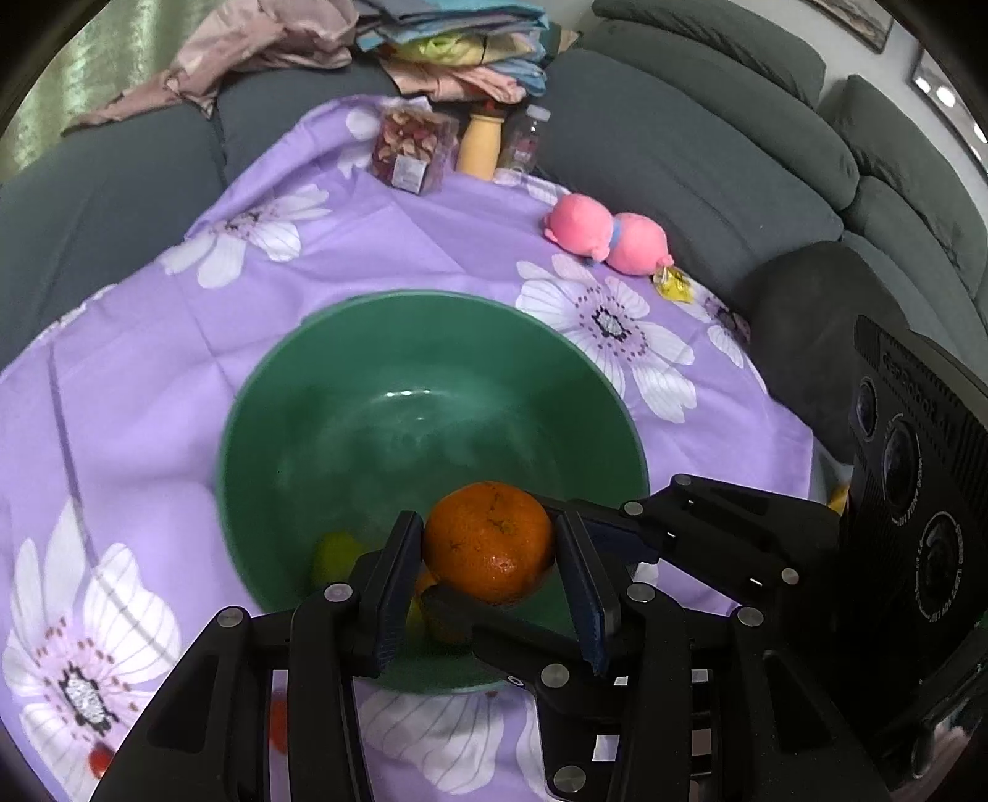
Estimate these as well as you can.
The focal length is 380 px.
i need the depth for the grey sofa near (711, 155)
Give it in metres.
0.439m.
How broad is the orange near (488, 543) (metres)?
0.040m.
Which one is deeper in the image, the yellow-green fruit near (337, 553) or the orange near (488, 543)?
The yellow-green fruit.
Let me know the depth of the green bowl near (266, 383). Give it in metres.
0.165m.
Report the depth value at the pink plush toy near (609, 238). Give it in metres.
0.437m.
